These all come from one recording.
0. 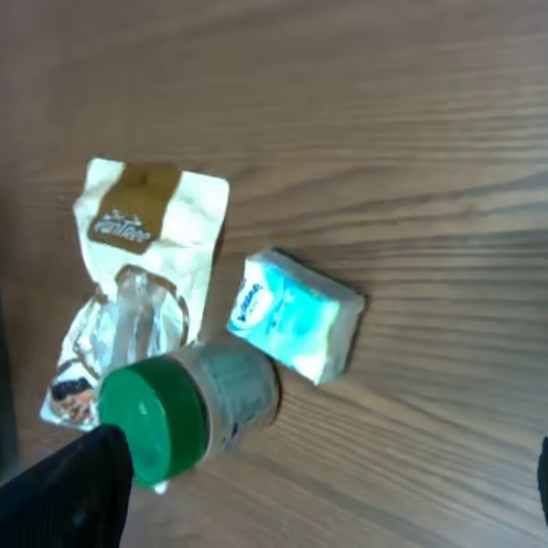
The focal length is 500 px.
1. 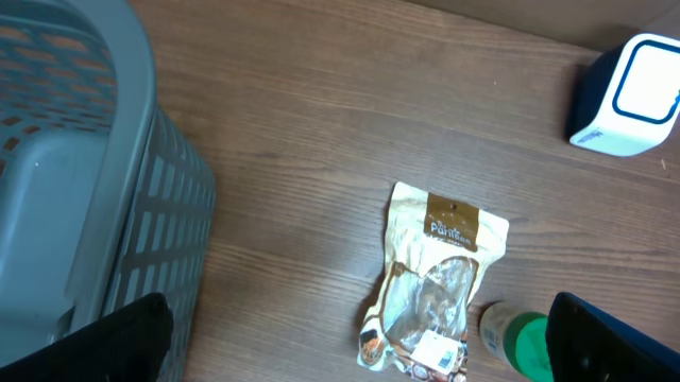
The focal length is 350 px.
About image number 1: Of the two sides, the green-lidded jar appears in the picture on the right.
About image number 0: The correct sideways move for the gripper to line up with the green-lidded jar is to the left.
